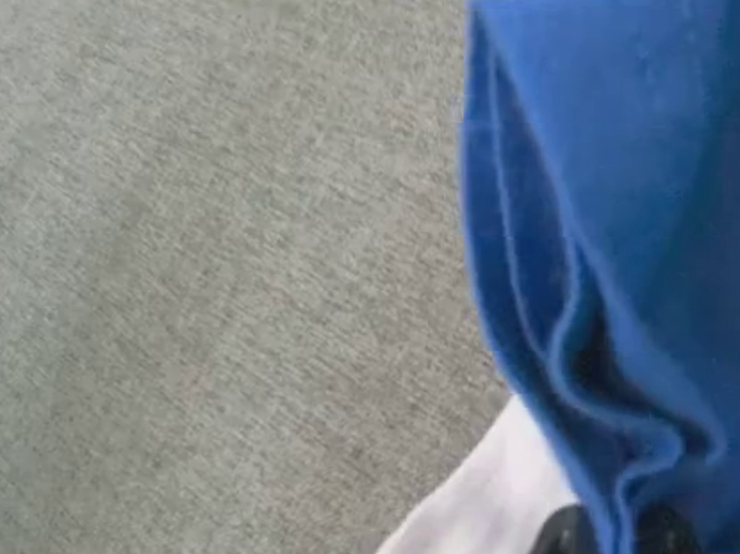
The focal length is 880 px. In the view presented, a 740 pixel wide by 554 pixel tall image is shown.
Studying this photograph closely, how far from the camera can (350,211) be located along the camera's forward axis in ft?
0.594

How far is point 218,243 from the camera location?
0.198 meters

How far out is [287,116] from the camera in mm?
200

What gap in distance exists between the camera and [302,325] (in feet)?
0.583

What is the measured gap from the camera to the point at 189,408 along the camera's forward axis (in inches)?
7.37

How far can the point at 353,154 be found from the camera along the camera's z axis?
0.608 ft

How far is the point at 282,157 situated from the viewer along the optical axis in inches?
7.73

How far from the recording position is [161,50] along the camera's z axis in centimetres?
23.2

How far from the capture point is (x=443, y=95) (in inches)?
6.97
